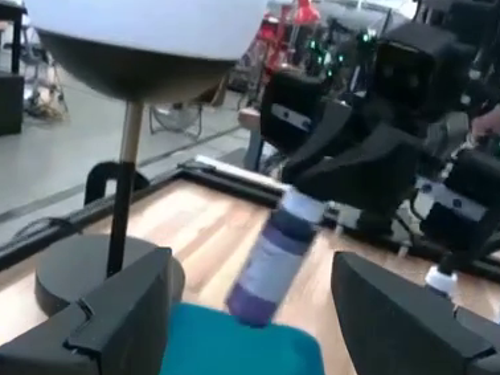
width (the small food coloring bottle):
3 cm
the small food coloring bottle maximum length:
10 cm
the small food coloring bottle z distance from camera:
27 cm
